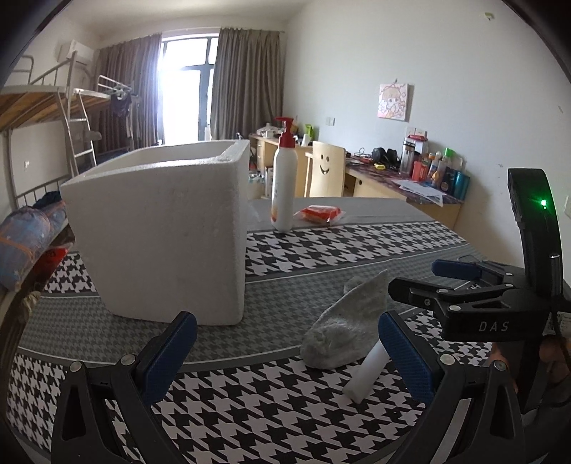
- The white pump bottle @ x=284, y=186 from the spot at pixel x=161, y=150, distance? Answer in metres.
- Somewhere around 0.20 m.
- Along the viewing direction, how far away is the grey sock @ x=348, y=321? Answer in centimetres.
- 22 cm from the camera.
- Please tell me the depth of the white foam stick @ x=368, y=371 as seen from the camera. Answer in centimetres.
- Approximately 16 cm.
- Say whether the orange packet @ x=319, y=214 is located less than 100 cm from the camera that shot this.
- yes
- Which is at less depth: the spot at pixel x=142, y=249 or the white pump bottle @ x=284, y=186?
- The spot at pixel x=142, y=249, by the look of it.
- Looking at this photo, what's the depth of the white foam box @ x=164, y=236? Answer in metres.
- Roughly 0.15 m from the viewpoint.
